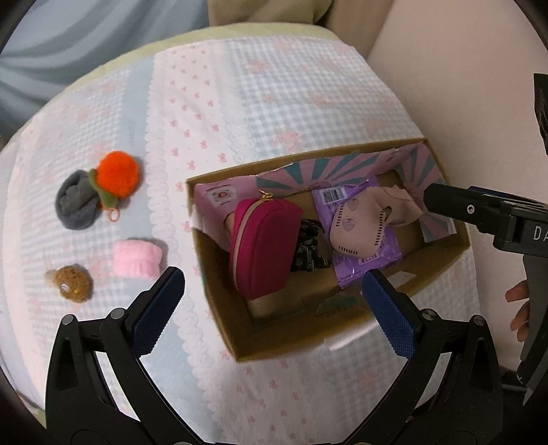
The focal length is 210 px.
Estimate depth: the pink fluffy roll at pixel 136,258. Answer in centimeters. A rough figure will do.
20 centimeters
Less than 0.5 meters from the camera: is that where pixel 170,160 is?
yes
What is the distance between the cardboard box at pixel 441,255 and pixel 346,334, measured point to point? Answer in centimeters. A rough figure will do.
16 centimeters
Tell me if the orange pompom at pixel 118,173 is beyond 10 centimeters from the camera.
yes
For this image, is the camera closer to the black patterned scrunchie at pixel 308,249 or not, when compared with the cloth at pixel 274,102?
yes
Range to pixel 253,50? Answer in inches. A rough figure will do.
14 inches
